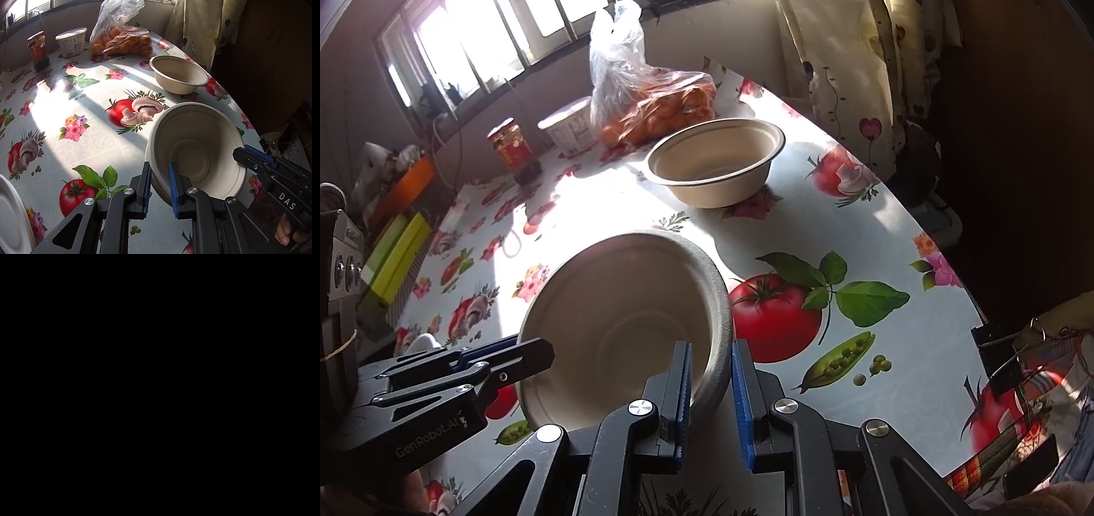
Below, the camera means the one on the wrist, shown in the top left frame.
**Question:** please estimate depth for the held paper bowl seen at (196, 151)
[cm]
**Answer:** roughly 17.7 cm

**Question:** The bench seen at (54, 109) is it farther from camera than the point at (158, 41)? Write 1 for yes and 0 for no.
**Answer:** 0

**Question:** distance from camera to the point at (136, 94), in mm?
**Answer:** roughly 253 mm

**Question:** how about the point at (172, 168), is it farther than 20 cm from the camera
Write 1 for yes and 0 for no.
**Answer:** 0

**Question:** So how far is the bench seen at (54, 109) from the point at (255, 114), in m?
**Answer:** roughly 1.080 m

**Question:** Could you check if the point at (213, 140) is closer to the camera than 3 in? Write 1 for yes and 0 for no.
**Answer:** 0

